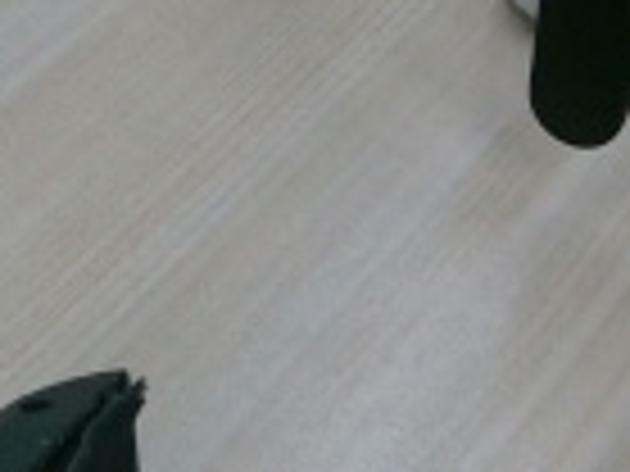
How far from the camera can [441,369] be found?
0.150m

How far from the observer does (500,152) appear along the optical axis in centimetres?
17.5

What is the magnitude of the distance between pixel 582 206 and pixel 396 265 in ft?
0.110

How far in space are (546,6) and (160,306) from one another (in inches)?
2.99

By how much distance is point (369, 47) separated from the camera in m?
0.195

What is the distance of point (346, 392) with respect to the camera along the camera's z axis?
5.90 inches

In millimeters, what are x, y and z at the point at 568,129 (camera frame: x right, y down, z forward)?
(38, -16, 147)

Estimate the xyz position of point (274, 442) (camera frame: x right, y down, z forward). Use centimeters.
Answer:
(-0.6, 3.1, 14.6)

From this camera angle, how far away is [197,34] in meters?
0.202

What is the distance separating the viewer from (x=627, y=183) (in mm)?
168

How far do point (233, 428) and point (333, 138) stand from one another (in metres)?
0.059

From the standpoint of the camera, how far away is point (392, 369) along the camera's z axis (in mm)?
151

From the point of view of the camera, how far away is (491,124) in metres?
0.179

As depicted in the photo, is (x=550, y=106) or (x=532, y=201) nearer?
(x=550, y=106)

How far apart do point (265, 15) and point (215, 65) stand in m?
0.016

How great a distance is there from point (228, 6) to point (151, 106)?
0.029m

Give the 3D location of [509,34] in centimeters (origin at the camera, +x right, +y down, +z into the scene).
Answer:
(3.8, -3.9, 19.3)

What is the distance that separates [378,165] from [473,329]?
38 mm

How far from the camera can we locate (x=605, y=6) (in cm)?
13.1
